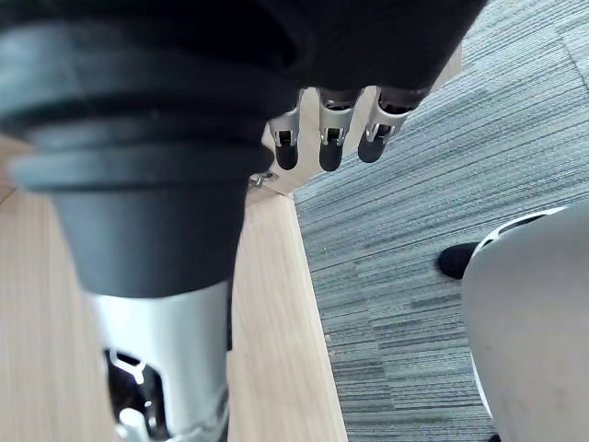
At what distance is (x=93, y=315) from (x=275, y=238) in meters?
0.40

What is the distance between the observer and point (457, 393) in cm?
51.8

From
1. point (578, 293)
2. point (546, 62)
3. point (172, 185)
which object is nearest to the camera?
point (172, 185)

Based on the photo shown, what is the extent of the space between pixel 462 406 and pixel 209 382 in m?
0.63

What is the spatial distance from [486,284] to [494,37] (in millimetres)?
699

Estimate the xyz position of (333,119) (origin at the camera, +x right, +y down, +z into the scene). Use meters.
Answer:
(0.023, -0.057, 0.139)

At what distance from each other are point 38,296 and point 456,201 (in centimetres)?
74.1

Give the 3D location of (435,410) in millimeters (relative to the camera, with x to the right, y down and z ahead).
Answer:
(287, 344, 532)

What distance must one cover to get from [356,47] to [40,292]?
527 millimetres

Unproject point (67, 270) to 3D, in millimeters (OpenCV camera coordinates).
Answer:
(-298, 52, 375)

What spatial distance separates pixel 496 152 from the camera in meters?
0.53

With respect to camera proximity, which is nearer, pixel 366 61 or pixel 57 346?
pixel 366 61

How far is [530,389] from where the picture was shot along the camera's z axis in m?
0.09

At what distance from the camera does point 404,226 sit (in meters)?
0.60

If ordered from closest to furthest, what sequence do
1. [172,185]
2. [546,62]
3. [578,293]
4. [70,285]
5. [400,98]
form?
1. [172,185]
2. [578,293]
3. [400,98]
4. [70,285]
5. [546,62]

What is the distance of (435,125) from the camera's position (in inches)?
23.26

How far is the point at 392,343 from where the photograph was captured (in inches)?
23.03

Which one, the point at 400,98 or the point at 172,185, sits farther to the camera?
the point at 400,98

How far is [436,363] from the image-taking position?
54.2cm

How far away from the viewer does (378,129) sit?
133mm

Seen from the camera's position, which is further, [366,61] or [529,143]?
[529,143]

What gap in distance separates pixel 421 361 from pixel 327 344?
0.20 meters

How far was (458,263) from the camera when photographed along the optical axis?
525 mm
